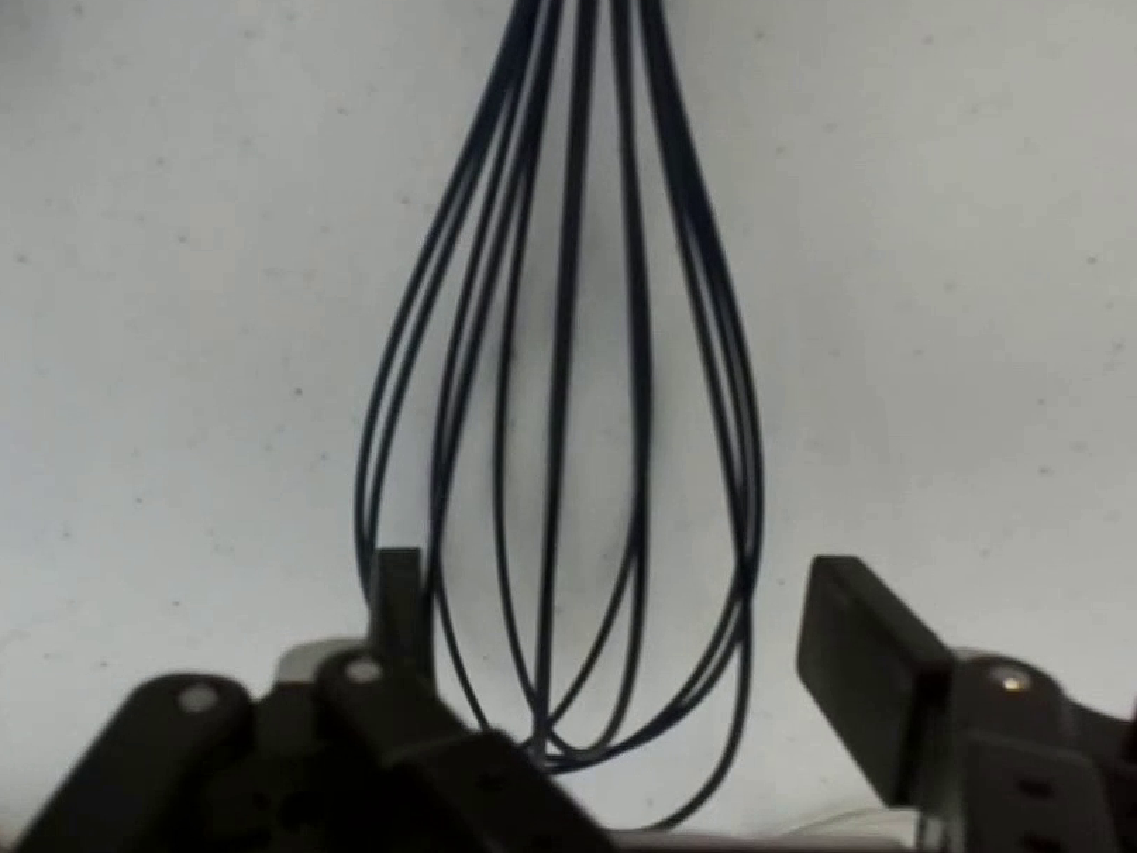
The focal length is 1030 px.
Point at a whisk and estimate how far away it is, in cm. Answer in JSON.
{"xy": [503, 138], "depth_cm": 16.6}
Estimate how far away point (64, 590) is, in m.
0.21
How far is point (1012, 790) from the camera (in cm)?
9.5
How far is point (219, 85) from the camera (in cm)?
16.2
